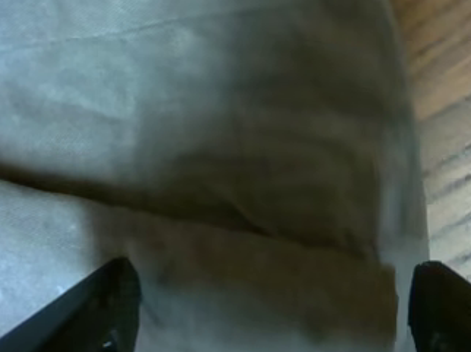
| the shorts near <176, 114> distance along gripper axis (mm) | 25 |
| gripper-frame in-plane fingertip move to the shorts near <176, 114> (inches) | left by 0.9, up by 1.0 |
